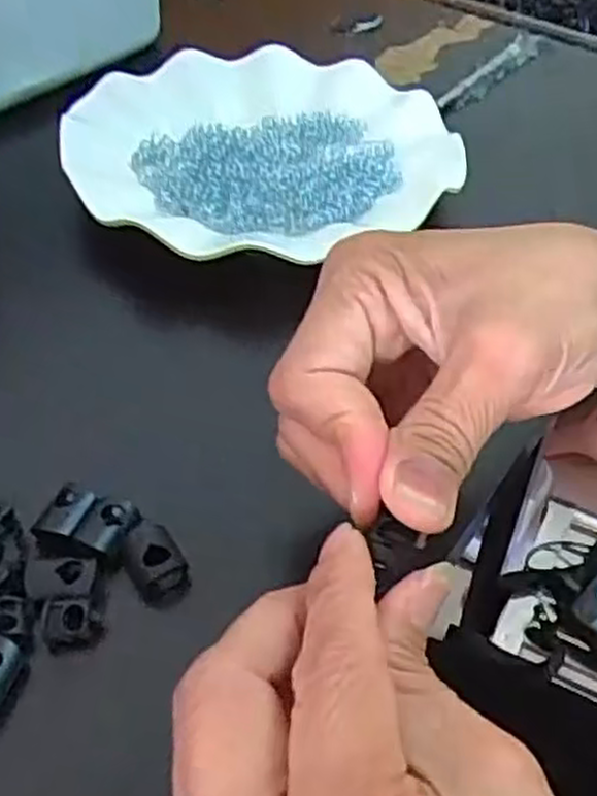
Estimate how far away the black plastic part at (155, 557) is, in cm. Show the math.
Edge pixels: (135, 525), (177, 600)
Physical size ~ 2.7 cm
Size in the image = sqrt((177 - 135)**2 + (600 - 525)**2) = 86 px
Focal length ~ 830 px
Distance from the camera = focal length * physical size / size in the image = 830 * 2.7 / 86 = 26.1 cm
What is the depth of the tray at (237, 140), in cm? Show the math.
Edge pixels: (58, 153), (467, 156)
Physical size ~ 20.4 cm
Size in the image = sqrt((467 - 58)**2 + (156 - 153)**2) = 409 px
Distance from the camera = focal length * physical size / size in the image = 830 * 20.4 / 409 = 41.4 cm
